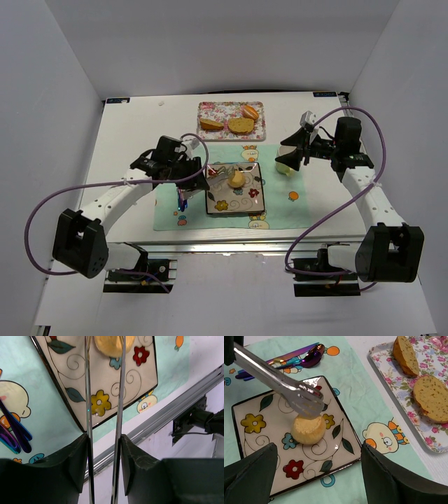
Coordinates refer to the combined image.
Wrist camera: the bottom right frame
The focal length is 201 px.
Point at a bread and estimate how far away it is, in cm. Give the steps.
Location: (308, 428)
Endpoints: (291, 429), (325, 430)
Size in the image = √((325 − 291)² + (430 − 429)²) = 34 px
Real size ≈ 6.1 cm
Depth = focal length × real size ÷ size in the image = 201 × 6.1 ÷ 34 = 36.1 cm
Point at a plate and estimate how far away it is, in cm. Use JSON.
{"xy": [255, 423], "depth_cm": 40.3}
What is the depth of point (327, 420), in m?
0.41
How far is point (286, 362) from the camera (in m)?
0.49
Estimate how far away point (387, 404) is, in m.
0.43
